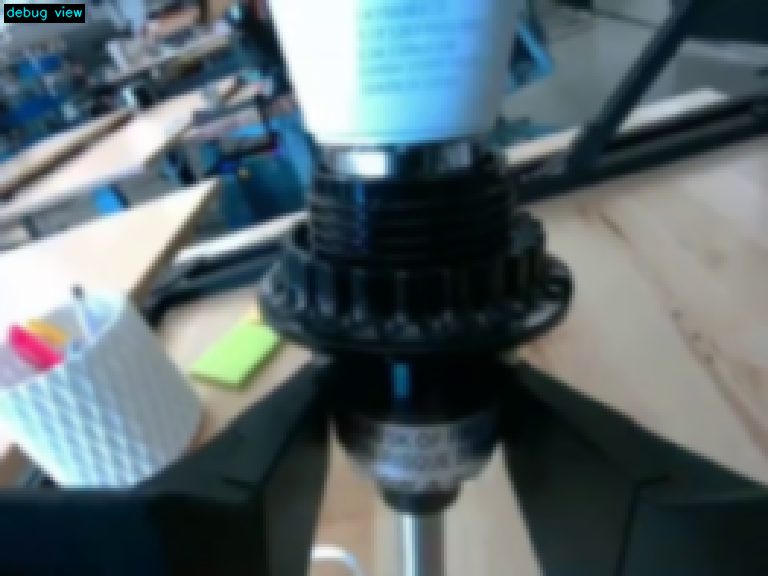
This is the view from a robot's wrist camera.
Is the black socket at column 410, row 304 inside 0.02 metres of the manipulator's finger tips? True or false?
False
